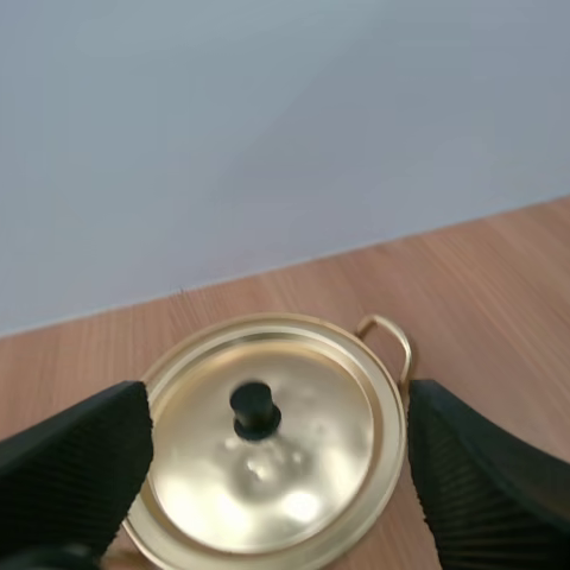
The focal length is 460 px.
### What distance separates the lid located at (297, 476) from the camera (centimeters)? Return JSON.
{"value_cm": 24.5}

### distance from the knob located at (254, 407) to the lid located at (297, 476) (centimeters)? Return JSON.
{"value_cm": 4.3}

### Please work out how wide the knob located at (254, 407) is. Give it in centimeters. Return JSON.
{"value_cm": 2.4}

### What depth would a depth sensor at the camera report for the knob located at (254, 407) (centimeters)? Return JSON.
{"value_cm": 24.8}

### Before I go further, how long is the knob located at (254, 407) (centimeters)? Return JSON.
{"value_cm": 3.4}

